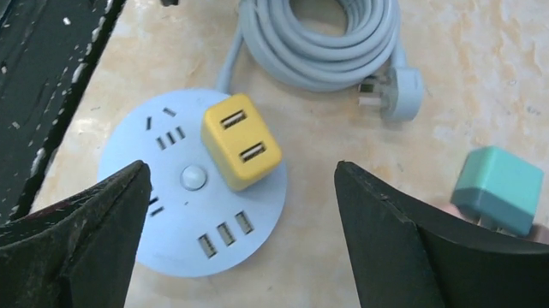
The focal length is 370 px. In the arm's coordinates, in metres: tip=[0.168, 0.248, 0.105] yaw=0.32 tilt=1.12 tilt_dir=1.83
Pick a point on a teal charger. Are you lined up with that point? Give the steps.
Teal charger: at (495, 197)
Spot straight below the gripper: (240, 176)
Gap right in the picture ≈ 0.162 m
Gap up in the picture ≈ -0.006 m
Picture right, in the arm's axes = (cos(yaw), sin(yaw)) = (cos(0.32), sin(0.32)) = (0.949, 0.315)
Picture up, in the arm's axes = (-sin(yaw), cos(yaw)) = (-0.315, 0.949)
Move = gap right * picture right + gap up * picture up = 0.162 * (0.949, 0.315) + (-0.006) * (-0.315, 0.949) = (0.156, 0.045) m
New position = tip + move = (0.168, 0.248) + (0.156, 0.045) = (0.324, 0.293) m
Length of the move = sqrt(0.156^2 + 0.045^2) = 0.162 m
Lined up (within 0.02 m)? 0.162 >= 0.02, so no
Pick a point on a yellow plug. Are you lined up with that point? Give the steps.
Yellow plug: at (240, 143)
Spot straight below the gripper: (240, 176)
Gap right in the picture ≈ 0.000 m
Gap up in the picture ≈ 0.016 m
Picture right, in the arm's axes = (cos(yaw), sin(yaw)) = (cos(0.32), sin(0.32)) = (0.949, 0.315)
Picture up, in the arm's axes = (-sin(yaw), cos(yaw)) = (-0.315, 0.949)
Move = gap right * picture right + gap up * picture up = 0.000 * (0.949, 0.315) + 0.016 * (-0.315, 0.949) = (-0.005, 0.015) m
New position = tip + move = (0.168, 0.248) + (-0.005, 0.015) = (0.163, 0.263) m
Length of the move = sqrt((-0.005)^2 + 0.015^2) = 0.016 m
Lined up (within 0.02 m)? 0.016 < 0.02, so yes
